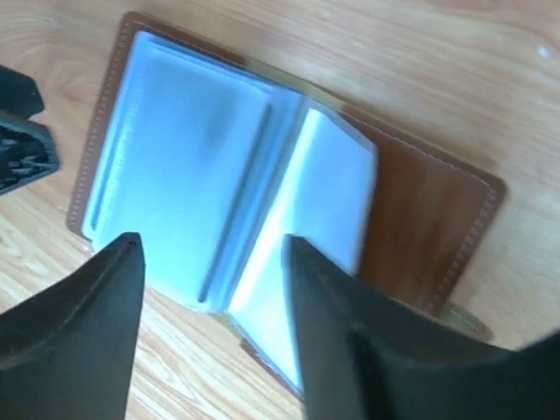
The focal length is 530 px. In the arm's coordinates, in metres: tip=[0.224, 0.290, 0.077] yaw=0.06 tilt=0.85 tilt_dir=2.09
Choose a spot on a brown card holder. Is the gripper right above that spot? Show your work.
Brown card holder: pixel (439, 197)
Spot straight below the gripper: (264, 216)
Offset right in the picture: about 0.058 m
Offset up in the picture: about 0.009 m
Picture right, in the arm's axes = (cos(yaw), sin(yaw)) = (cos(0.06), sin(0.06)) = (0.998, 0.060)
Picture up, in the arm's axes = (-sin(yaw), cos(yaw)) = (-0.060, 0.998)
Move = offset right * picture right + offset up * picture up = 0.058 * (0.998, 0.060) + 0.009 * (-0.060, 0.998) = (0.057, 0.012) m
Goal = tip + move = (0.224, 0.290) + (0.057, 0.012) = (0.281, 0.302) m
Length of the move = sqrt(0.057^2 + 0.012^2) = 0.058 m
Lined up (within 0.02 m)? 0.058 >= 0.02, so no
